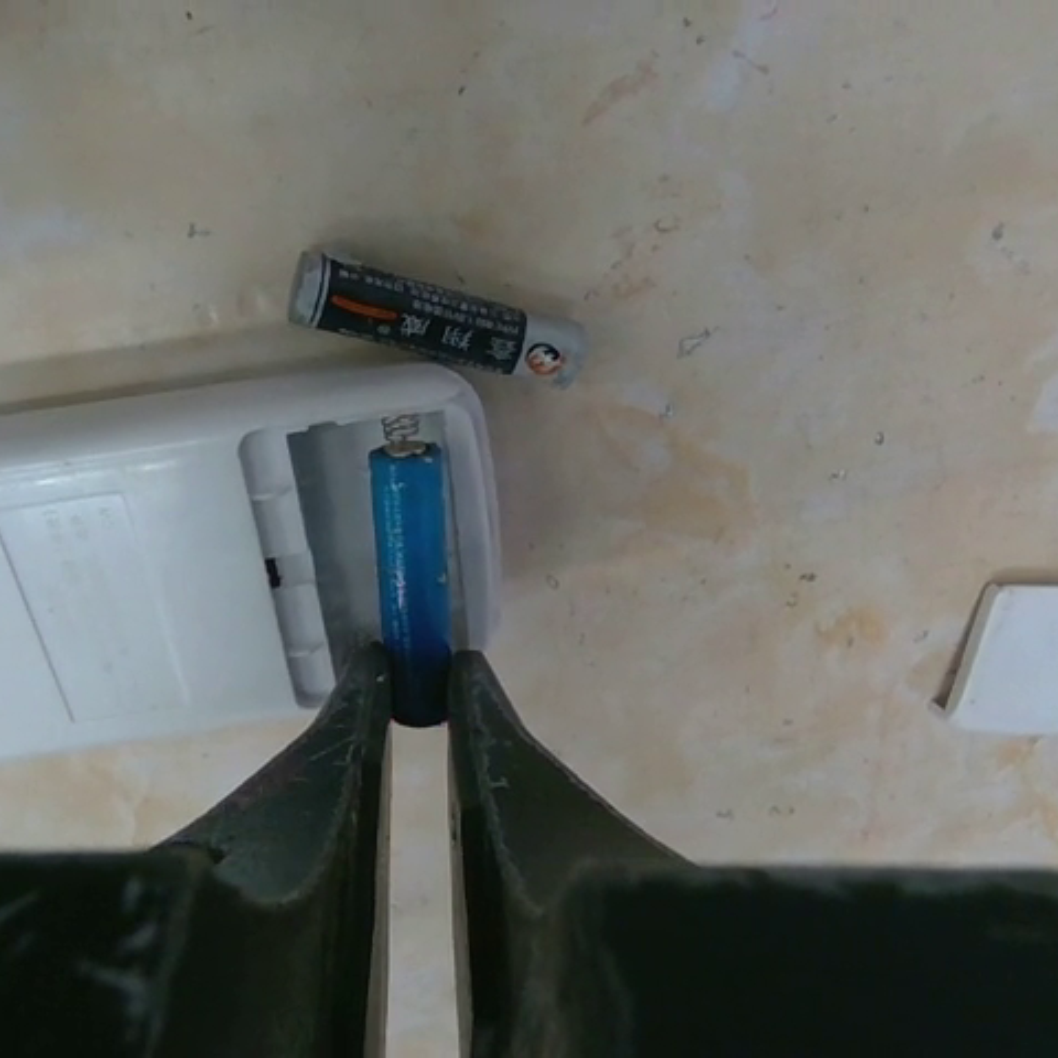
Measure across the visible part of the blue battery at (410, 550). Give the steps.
Actual size ≈ 3.9 cm
Edges: (405, 441), (420, 725)
Size in pixels = √((420 − 405)² + (725 − 441)²) = 284 px
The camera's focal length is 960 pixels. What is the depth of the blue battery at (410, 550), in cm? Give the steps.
Distance from the camera = focal length × actual size / size in pixels = 960 × 3.9 / 284 = 13.2 cm
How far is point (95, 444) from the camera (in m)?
0.127
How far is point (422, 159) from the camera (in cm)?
12.9
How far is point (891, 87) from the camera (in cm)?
13.3
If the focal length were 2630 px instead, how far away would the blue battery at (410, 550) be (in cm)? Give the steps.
Distance from the camera = focal length × actual size / size in pixels = 2630 × 3.9 / 284 = 36.1 cm
